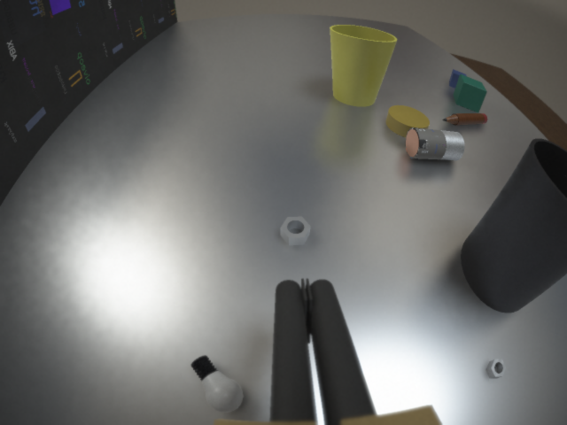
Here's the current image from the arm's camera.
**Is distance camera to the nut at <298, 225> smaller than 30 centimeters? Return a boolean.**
True

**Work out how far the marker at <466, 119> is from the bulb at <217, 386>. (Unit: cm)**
42.3 centimeters.

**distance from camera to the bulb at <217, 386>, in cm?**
12.4 centimeters.

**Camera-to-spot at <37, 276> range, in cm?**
17.7 centimeters.

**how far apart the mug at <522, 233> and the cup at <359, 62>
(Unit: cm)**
26.0 centimeters.

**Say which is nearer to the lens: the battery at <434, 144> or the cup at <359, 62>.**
The battery.

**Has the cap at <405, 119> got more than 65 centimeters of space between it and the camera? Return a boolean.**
False

